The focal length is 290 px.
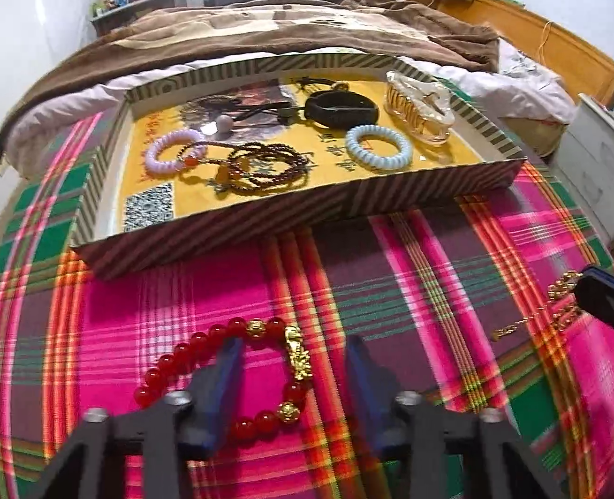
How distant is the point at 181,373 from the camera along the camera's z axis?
0.374ft

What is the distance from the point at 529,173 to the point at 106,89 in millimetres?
749

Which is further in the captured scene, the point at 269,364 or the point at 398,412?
the point at 269,364

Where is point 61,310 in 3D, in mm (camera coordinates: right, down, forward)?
(-149, 35, 125)

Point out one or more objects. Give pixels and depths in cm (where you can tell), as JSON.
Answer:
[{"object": "chain", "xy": [528, 320]}, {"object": "cloth", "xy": [416, 277], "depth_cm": 15.2}, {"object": "bed", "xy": [299, 34], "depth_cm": 66.3}, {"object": "tray", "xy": [223, 233], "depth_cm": 14.3}, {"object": "beaded bracelet", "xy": [252, 376]}]

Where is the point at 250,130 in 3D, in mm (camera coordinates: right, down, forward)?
(-46, -99, 222)

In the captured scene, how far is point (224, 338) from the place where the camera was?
0.404ft

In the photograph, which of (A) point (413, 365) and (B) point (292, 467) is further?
(A) point (413, 365)

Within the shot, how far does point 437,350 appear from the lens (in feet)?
0.42

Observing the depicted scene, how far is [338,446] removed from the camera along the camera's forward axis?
100 millimetres

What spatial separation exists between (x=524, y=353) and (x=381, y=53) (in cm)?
75.2

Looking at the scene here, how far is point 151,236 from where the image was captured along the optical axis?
0.12 meters

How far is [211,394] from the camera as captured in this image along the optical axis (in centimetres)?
7.7

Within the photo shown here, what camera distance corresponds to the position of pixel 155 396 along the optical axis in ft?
0.34

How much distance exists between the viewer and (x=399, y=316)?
137 millimetres

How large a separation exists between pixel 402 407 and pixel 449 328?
0.08m

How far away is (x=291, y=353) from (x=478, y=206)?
17.4 cm

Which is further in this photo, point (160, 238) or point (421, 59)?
point (421, 59)
